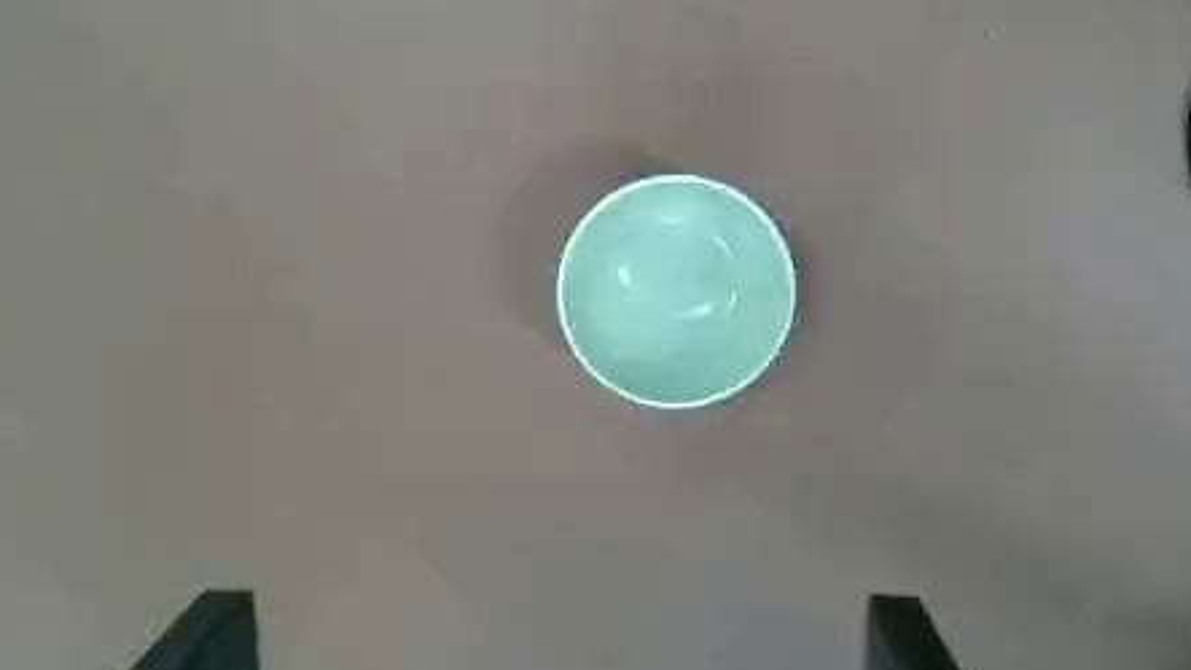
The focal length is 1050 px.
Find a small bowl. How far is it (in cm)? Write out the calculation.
Pixel: (678, 291)
Edge pixels: (555, 291), (797, 291)
Apparent span = 797 - 555 = 242 px
Real span ~ 12.4 cm
Distance from the camera = focal length * real span / apparent span = 1050 * 12.4 / 242 = 53.8 cm
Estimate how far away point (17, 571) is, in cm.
62.4
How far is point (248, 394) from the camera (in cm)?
59.8
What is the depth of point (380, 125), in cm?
56.7
